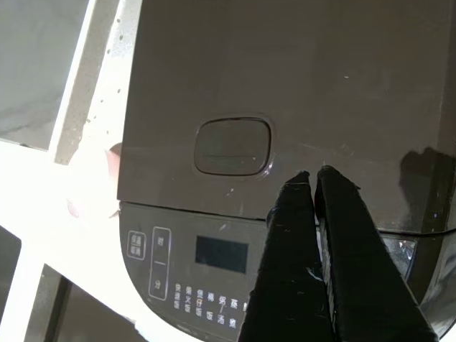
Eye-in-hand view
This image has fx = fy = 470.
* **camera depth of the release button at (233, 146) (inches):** 10
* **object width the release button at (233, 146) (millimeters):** 34
